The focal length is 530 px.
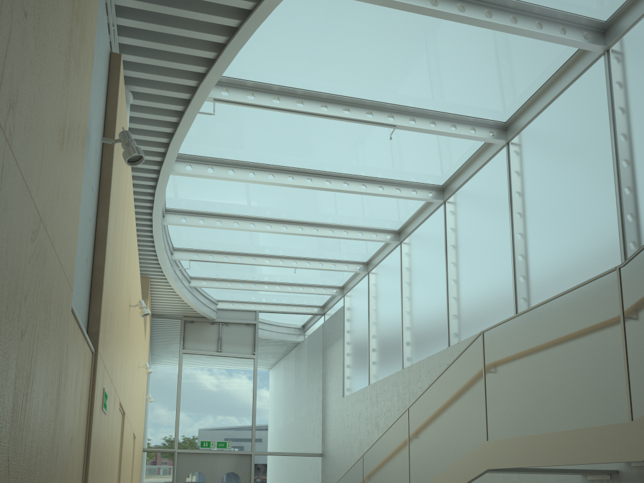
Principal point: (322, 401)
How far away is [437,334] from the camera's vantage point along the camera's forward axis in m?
8.94

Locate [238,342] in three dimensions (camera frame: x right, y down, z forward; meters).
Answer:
(-2.28, -1.61, 14.60)

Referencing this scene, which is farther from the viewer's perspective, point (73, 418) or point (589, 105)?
point (589, 105)

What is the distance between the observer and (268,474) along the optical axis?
14249 millimetres

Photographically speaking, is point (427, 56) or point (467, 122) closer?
point (427, 56)

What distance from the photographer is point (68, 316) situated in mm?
2209

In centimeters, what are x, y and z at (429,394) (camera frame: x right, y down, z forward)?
(116, -8, 579)

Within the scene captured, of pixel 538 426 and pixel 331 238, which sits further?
pixel 331 238

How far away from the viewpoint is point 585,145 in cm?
593

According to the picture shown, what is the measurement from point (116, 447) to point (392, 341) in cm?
648

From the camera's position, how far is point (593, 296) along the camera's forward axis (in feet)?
11.9

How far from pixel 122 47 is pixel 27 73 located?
179 inches

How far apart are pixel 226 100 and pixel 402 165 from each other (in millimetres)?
3064

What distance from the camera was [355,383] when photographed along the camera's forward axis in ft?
41.3

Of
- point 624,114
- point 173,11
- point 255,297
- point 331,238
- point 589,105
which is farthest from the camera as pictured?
point 255,297

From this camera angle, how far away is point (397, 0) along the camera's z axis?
4.95 metres

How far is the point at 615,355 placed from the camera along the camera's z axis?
3.43 meters

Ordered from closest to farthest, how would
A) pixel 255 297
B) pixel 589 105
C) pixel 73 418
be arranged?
pixel 73 418
pixel 589 105
pixel 255 297

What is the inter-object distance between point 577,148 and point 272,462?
10.3 m

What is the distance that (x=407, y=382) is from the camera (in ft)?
32.3

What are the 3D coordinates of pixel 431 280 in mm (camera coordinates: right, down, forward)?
(1891, -2101, 9258)

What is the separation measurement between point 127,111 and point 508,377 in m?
4.58

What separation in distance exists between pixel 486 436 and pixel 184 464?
1035 cm
